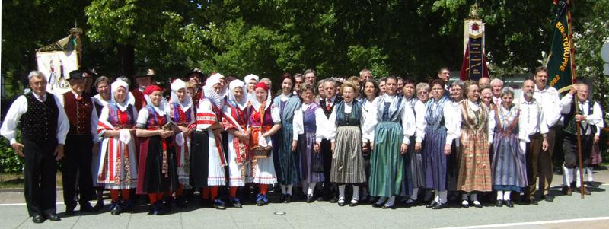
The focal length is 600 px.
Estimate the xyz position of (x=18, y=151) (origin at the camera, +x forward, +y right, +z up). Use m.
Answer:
(6.93, -3.30, -0.43)

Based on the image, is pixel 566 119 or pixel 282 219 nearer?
pixel 282 219

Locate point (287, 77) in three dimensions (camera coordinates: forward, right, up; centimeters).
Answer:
(890, -25, 54)

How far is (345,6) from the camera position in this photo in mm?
15750

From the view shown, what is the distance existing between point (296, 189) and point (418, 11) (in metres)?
6.48

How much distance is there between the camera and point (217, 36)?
1293cm

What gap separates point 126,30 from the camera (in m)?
11.4

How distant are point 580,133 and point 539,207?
1860mm

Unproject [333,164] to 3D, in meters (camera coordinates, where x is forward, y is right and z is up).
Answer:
(8.16, 0.40, -0.68)

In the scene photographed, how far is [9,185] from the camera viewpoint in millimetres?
10109

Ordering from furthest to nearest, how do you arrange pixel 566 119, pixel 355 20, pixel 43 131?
1. pixel 355 20
2. pixel 566 119
3. pixel 43 131

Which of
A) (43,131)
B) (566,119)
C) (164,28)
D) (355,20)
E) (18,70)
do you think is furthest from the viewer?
(18,70)

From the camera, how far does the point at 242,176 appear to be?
7.96 m

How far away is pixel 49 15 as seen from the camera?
13203 mm

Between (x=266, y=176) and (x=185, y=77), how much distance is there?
7.15 ft

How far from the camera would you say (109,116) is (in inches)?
290

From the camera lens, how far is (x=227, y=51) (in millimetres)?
30812

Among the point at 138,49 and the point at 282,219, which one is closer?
the point at 282,219

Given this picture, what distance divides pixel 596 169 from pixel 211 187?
8671mm

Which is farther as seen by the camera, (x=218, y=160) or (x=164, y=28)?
(x=164, y=28)

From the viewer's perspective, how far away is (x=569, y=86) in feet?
30.4

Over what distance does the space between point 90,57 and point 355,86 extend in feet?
51.4

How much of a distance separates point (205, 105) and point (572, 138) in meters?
5.73
